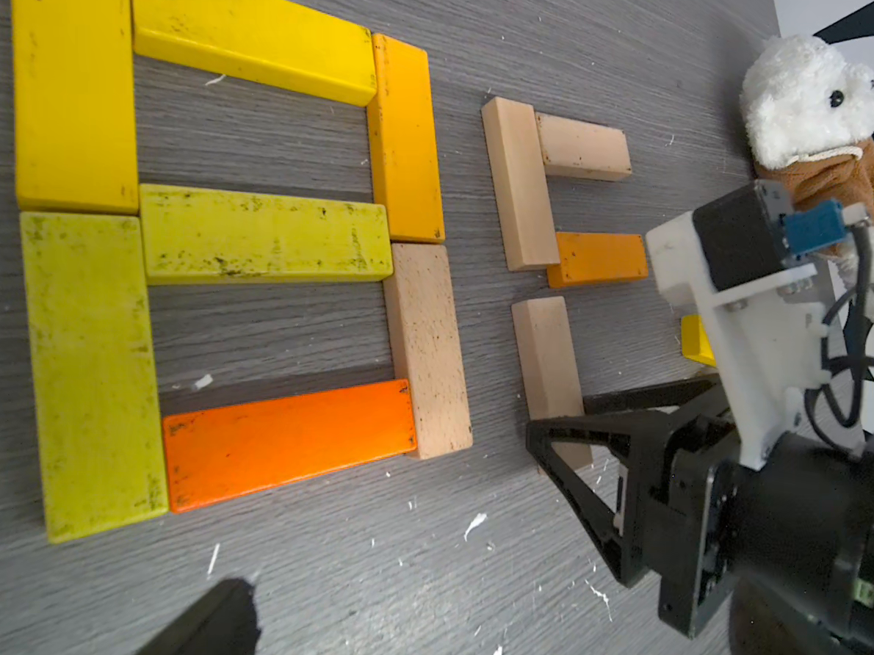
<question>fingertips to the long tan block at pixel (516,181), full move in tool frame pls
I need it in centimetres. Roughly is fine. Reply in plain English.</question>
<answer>2 cm to the right, 3 cm up and 22 cm forward in the hand's frame.</answer>
